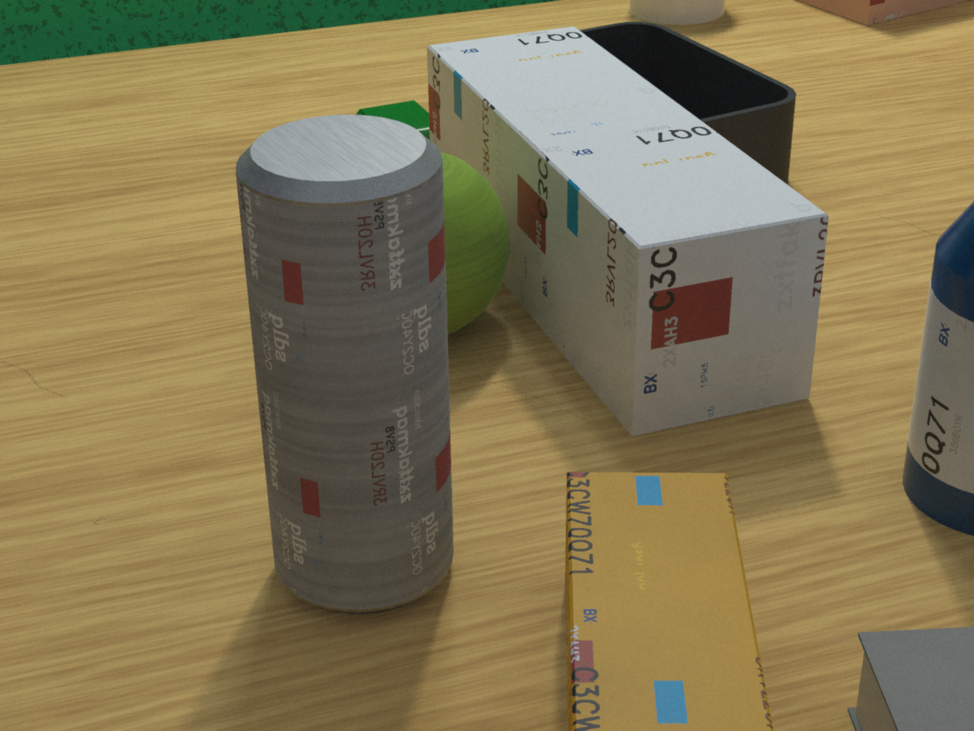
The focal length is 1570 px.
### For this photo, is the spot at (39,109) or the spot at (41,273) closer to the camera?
spot at (41,273)

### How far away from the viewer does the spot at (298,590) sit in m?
0.449

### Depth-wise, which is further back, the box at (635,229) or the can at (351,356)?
box

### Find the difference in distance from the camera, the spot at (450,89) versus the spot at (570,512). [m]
0.221

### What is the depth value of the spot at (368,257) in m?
0.391

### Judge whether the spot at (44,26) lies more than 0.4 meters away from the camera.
yes

